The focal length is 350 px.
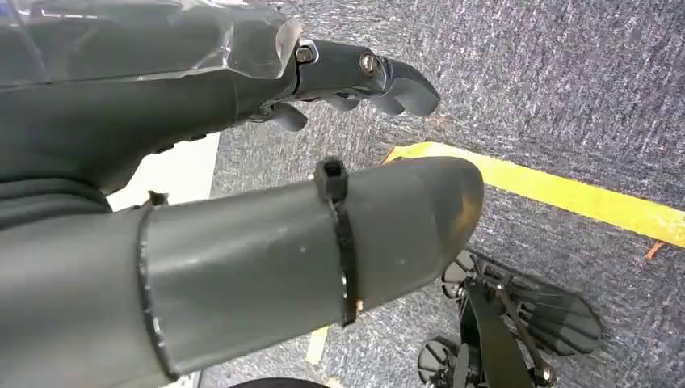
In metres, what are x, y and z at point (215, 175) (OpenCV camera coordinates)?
(-0.422, -0.072, 1.173)

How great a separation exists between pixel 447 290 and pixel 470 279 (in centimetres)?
8.6

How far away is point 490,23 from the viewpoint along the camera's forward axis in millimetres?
585

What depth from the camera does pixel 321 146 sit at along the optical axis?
2.786 feet

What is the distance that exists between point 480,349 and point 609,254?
0.891 feet

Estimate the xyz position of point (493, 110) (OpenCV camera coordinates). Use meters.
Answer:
(0.255, -0.144, 0.585)

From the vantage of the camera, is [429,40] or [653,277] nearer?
[653,277]

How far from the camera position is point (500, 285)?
53.3 centimetres

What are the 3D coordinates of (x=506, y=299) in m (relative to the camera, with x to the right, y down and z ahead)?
(0.252, 0.157, 0.532)

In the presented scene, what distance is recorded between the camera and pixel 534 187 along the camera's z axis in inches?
21.52

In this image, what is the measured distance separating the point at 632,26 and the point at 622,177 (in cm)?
20.1

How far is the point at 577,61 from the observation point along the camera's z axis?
0.504 metres

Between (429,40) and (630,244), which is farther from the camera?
(429,40)

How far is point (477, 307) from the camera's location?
17.96 inches

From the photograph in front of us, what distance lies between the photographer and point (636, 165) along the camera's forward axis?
1.521ft

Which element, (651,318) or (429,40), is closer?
(651,318)

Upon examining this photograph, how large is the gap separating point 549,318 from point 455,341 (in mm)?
182

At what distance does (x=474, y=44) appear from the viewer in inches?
23.74

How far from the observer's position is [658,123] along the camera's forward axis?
44.7 cm

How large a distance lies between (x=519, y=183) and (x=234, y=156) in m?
0.826

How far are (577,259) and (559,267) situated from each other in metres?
0.027
